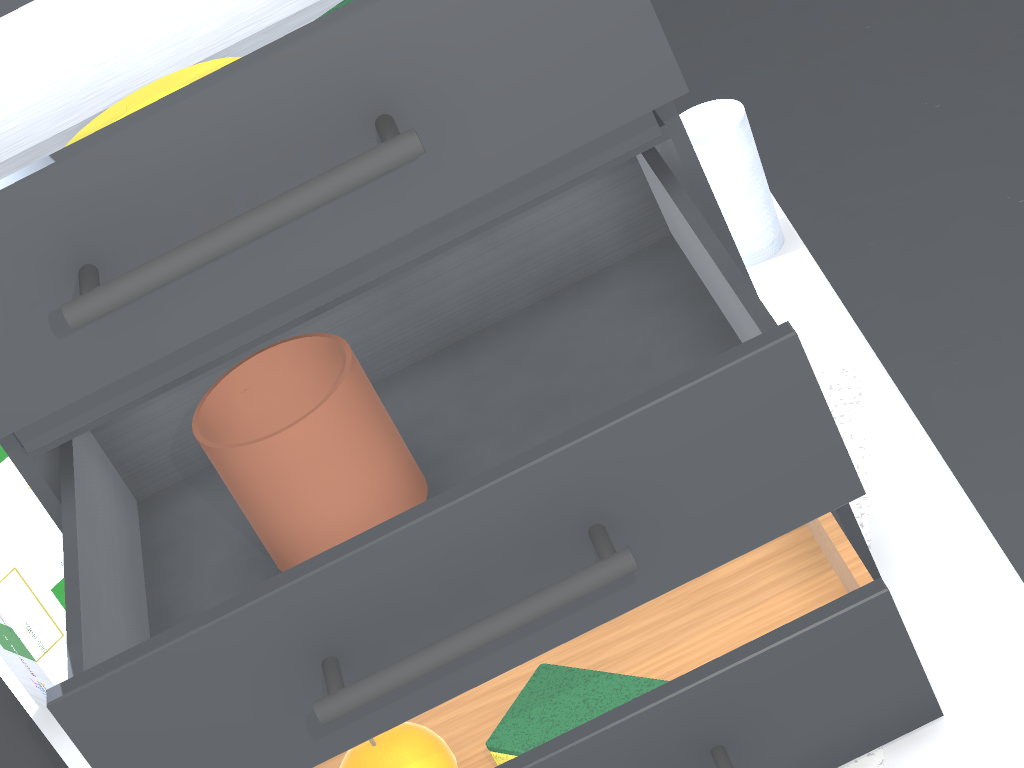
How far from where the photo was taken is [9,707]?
3.276ft

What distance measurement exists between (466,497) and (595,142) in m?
0.241

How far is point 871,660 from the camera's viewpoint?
43.98 inches

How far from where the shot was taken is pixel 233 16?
3.696 feet

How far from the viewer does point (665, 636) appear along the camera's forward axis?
1290 mm

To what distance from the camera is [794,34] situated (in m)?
3.577

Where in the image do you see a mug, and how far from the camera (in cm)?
[312,457], 105.6 cm

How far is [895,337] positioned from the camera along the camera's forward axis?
2772 mm

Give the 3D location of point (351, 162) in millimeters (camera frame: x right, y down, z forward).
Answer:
(-61, -85, 823)

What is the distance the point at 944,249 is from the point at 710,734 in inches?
73.45

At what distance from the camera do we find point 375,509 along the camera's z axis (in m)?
1.082

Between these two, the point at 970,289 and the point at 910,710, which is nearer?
the point at 910,710

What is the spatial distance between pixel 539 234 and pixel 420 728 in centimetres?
28.9

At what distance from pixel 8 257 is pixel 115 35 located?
0.991 ft

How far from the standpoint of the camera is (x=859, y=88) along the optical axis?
131.37 inches

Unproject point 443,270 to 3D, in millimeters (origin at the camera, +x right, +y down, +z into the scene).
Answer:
(-38, -64, 1208)

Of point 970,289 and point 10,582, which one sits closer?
point 10,582
